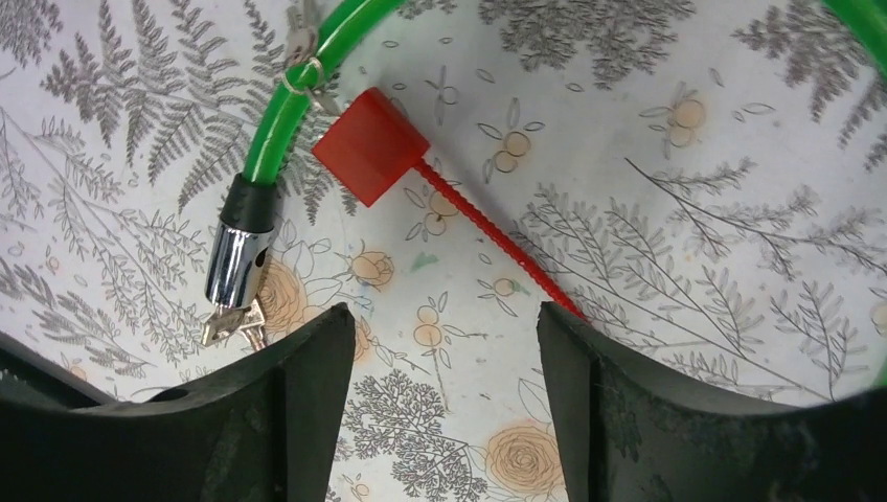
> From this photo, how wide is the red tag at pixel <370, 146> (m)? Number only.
0.033
